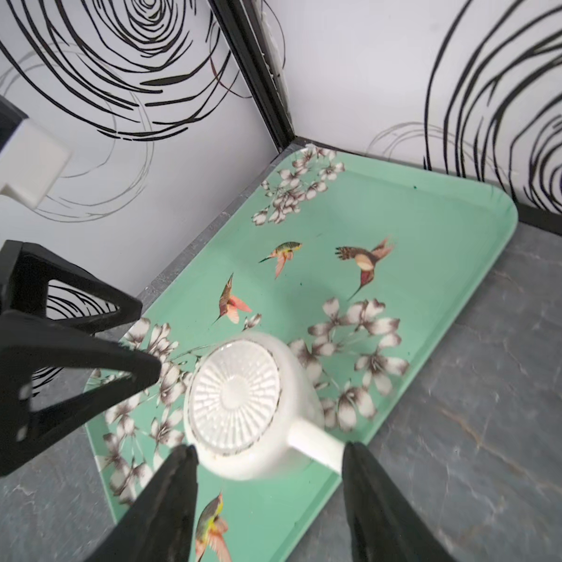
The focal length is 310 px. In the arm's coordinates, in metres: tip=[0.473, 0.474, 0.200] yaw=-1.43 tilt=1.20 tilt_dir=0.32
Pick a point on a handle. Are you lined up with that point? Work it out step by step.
Handle: pixel (308, 438)
Spot straight below the gripper: (374, 512)
Offset right in the image ≈ -0.021 m
Offset up in the image ≈ 0.031 m
Image right, in the arm's axes = (cos(yaw), sin(yaw)) = (cos(-1.43), sin(-1.43)) = (0.140, -0.990)
Image up, in the arm's axes = (-sin(yaw), cos(yaw)) = (0.990, 0.140)
Move = offset right · image right + offset up · image up = -0.021 · (0.140, -0.990) + 0.031 · (0.990, 0.140) = (0.028, 0.025) m
Target = tip + move = (0.473, 0.474) + (0.028, 0.025) = (0.501, 0.499) m
Distance to move = √(0.028² + 0.025²) = 0.038 m
Lined up (within 0.02 m)? 0.038 ≥ 0.02, so no
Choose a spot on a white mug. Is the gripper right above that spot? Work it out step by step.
White mug: pixel (255, 432)
Spot straight below the gripper: (374, 512)
Offset right in the image ≈ -0.053 m
Offset up in the image ≈ 0.036 m
Image right, in the arm's axes = (cos(yaw), sin(yaw)) = (cos(-1.43), sin(-1.43)) = (0.140, -0.990)
Image up, in the arm's axes = (-sin(yaw), cos(yaw)) = (0.990, 0.140)
Move = offset right · image right + offset up · image up = -0.053 · (0.140, -0.990) + 0.036 · (0.990, 0.140) = (0.028, 0.058) m
Target = tip + move = (0.473, 0.474) + (0.028, 0.058) = (0.501, 0.532) m
Distance to move = √(0.028² + 0.058²) = 0.064 m
Lined up (within 0.02 m)? 0.064 ≥ 0.02, so no
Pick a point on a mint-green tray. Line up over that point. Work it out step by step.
Mint-green tray: pixel (446, 221)
Spot straight below the gripper: (374, 512)
Offset right in the image ≈ 0.121 m
Offset up in the image ≈ 0.219 m
Image right, in the arm's axes = (cos(yaw), sin(yaw)) = (cos(-1.43), sin(-1.43)) = (0.140, -0.990)
Image up, in the arm's axes = (-sin(yaw), cos(yaw)) = (0.990, 0.140)
Move = offset right · image right + offset up · image up = 0.121 · (0.140, -0.990) + 0.219 · (0.990, 0.140) = (0.234, -0.089) m
Target = tip + move = (0.473, 0.474) + (0.234, -0.089) = (0.707, 0.385) m
Distance to move = √(0.234² + (-0.089)²) = 0.250 m
Lined up before the move (within 0.02 m)? 0.250 ≥ 0.02, so no
